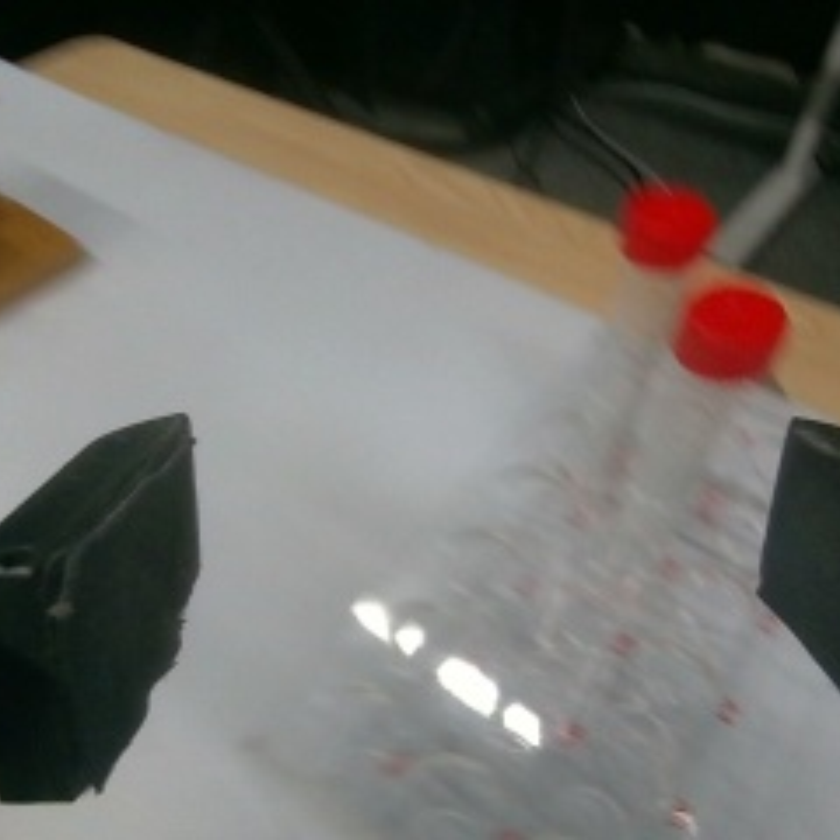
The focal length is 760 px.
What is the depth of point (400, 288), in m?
0.356
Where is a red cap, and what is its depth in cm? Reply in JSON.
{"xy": [733, 327], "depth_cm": 14.8}
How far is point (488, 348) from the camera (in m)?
0.329
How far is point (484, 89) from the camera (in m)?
1.523
